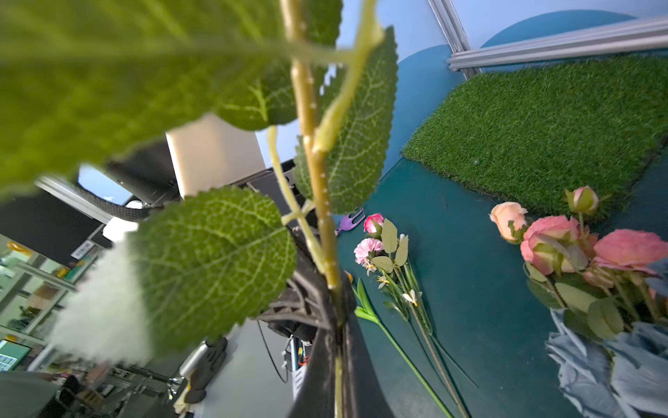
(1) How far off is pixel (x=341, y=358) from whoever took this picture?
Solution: 77 mm from the camera.
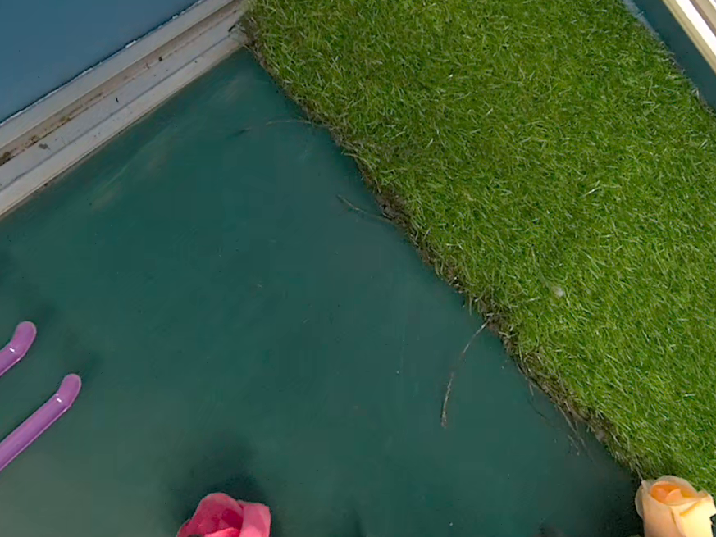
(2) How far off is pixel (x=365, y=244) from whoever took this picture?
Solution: 343 mm from the camera.
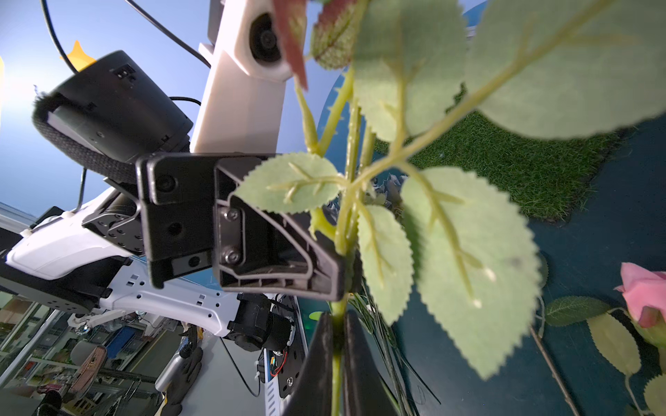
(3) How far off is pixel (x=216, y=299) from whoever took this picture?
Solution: 424 mm from the camera.
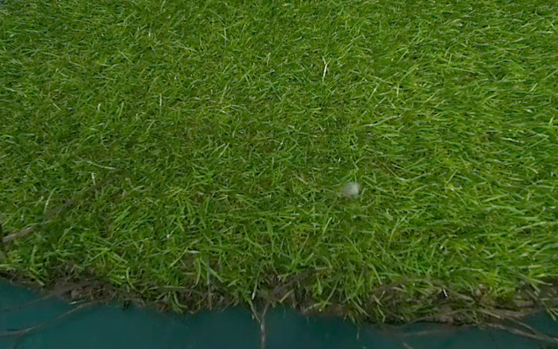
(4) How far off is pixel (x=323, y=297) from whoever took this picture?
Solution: 175 mm from the camera.
